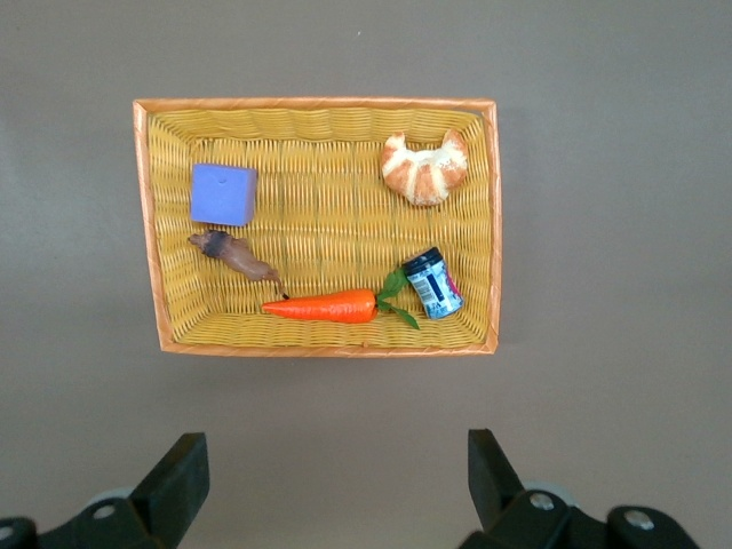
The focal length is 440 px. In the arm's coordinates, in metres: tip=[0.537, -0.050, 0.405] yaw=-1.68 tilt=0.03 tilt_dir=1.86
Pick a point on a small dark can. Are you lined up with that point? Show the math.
Small dark can: pixel (426, 269)
Going straight down, the gripper lands at: (366, 282)
Gap right in the picture ≈ 0.070 m
Gap up in the picture ≈ 0.021 m
Picture right, in the arm's axes = (cos(yaw), sin(yaw)) = (cos(-1.68), sin(-1.68)) = (-0.109, -0.994)
Picture up, in the arm's axes = (-sin(yaw), cos(yaw)) = (0.994, -0.109)
Move = gap right × picture right + gap up × picture up = 0.070 × (-0.109, -0.994) + 0.021 × (0.994, -0.109) = (0.013, -0.072) m
Target = tip + move = (0.537, -0.050) + (0.013, -0.072) = (0.550, -0.122) m
Distance to move = √(0.013² + (-0.072)²) = 0.073 m
Lined up (within 0.02 m)? 0.073 ≥ 0.02, so no
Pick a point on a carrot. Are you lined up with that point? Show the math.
Carrot: pixel (351, 305)
Going straight down, the gripper lands at: (366, 282)
Gap right in the picture ≈ -0.017 m
Gap up in the picture ≈ -0.024 m
Picture right, in the arm's axes = (cos(yaw), sin(yaw)) = (cos(-1.68), sin(-1.68)) = (-0.109, -0.994)
Picture up, in the arm's axes = (-sin(yaw), cos(yaw)) = (0.994, -0.109)
Move = gap right × picture right + gap up × picture up = -0.017 × (-0.109, -0.994) + (-0.024) × (0.994, -0.109) = (-0.022, 0.020) m
Target = tip + move = (0.537, -0.050) + (-0.022, 0.020) = (0.515, -0.030) m
Distance to move = √((-0.022)² + 0.020²) = 0.030 m
Lined up (within 0.02 m)? 0.030 ≥ 0.02, so no
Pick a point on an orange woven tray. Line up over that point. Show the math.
Orange woven tray: pixel (328, 225)
Going straight down, the gripper lands at: (366, 282)
Gap right in the picture ≈ -0.046 m
Gap up in the picture ≈ 0.071 m
Picture right, in the arm's axes = (cos(yaw), sin(yaw)) = (cos(-1.68), sin(-1.68)) = (-0.109, -0.994)
Picture up, in the arm's axes = (-sin(yaw), cos(yaw)) = (0.994, -0.109)
Move = gap right × picture right + gap up × picture up = -0.046 × (-0.109, -0.994) + 0.071 × (0.994, -0.109) = (0.076, 0.038) m
Target = tip + move = (0.537, -0.050) + (0.076, 0.038) = (0.613, -0.012) m
Distance to move = √(0.076² + 0.038²) = 0.085 m
Lined up before the move (within 0.02 m)? 0.085 ≥ 0.02, so no
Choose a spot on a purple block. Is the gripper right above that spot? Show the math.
Purple block: pixel (224, 189)
Going straight down, the gripper lands at: (366, 282)
Gap right in the picture ≈ -0.152 m
Gap up in the picture ≈ 0.114 m
Picture right, in the arm's axes = (cos(yaw), sin(yaw)) = (cos(-1.68), sin(-1.68)) = (-0.109, -0.994)
Picture up, in the arm's axes = (-sin(yaw), cos(yaw)) = (0.994, -0.109)
Move = gap right × picture right + gap up × picture up = -0.152 × (-0.109, -0.994) + 0.114 × (0.994, -0.109) = (0.130, 0.139) m
Target = tip + move = (0.537, -0.050) + (0.130, 0.139) = (0.667, 0.089) m
Distance to move = √(0.130² + 0.139²) = 0.190 m
Lined up (within 0.02 m)? 0.190 ≥ 0.02, so no
